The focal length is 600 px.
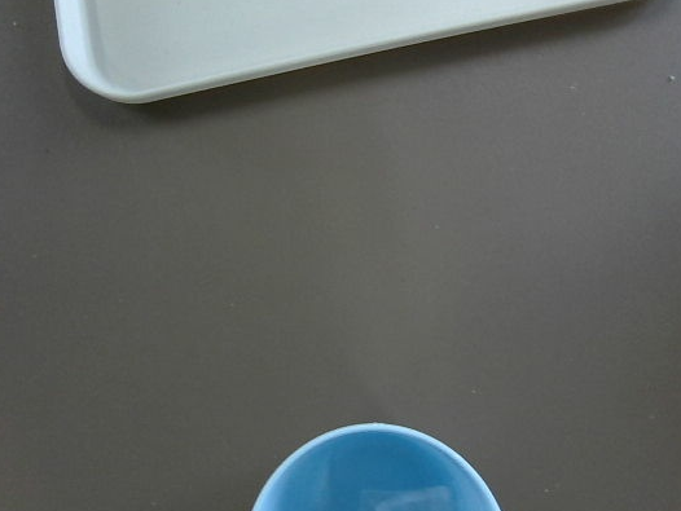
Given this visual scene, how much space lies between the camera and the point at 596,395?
252mm

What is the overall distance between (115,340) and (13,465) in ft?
0.221

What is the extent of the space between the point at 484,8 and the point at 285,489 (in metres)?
0.232

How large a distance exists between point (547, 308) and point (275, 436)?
131mm

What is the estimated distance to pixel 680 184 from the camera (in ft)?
0.877

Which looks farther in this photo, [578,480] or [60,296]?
[60,296]

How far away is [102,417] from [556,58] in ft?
0.862

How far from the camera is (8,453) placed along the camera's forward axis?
26.1 cm

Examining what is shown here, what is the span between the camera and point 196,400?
0.856 feet

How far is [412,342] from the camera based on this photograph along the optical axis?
26.1 cm

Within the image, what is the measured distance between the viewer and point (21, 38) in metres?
0.299

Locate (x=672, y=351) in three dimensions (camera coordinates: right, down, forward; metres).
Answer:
(0.144, 0.041, 0.254)

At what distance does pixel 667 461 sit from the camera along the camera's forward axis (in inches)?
9.65

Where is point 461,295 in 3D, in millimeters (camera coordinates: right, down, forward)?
(54, 18, 263)

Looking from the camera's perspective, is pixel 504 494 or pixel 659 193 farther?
pixel 659 193

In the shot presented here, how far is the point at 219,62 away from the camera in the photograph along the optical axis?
28.9 centimetres

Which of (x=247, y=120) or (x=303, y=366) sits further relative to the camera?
(x=247, y=120)

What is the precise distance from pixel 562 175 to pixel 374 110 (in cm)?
9.1

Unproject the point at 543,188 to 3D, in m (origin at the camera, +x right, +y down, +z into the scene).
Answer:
(0.092, -0.031, 0.271)

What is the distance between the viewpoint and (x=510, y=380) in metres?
0.255

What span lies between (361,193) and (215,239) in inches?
2.75
